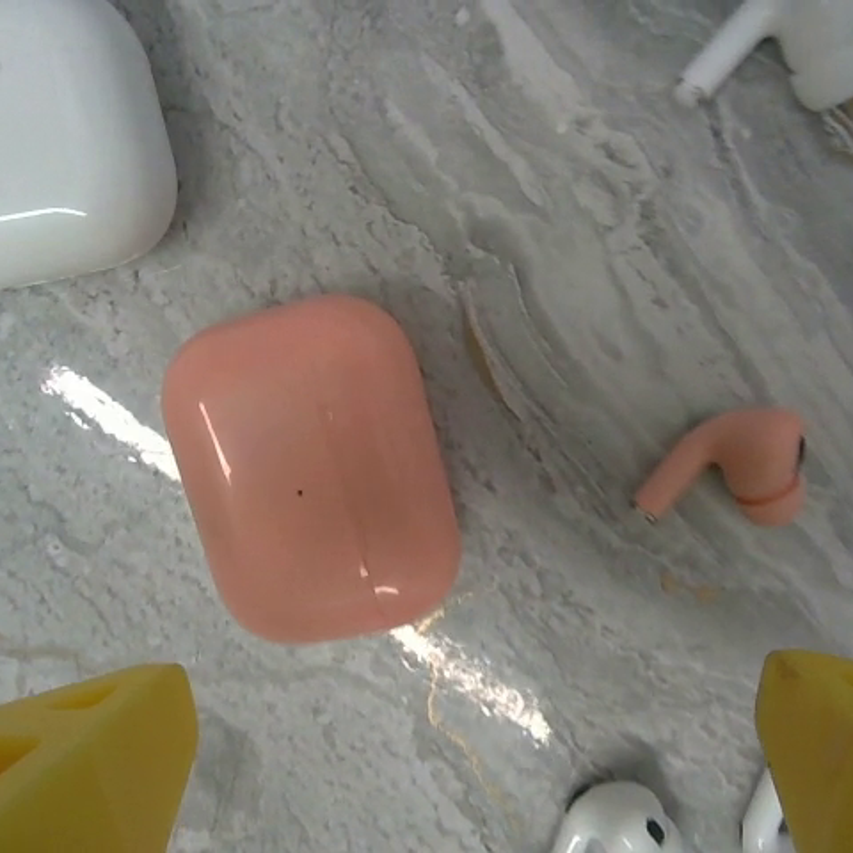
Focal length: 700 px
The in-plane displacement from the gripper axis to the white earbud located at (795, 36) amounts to 52 mm to the right and 82 mm up.
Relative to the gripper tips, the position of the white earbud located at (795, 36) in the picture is higher.
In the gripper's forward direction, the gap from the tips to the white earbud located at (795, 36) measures 57 mm.
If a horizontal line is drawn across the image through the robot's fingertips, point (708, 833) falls below it.
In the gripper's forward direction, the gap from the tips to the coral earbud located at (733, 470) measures 40 mm.
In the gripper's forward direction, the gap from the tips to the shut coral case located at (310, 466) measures 33 mm.
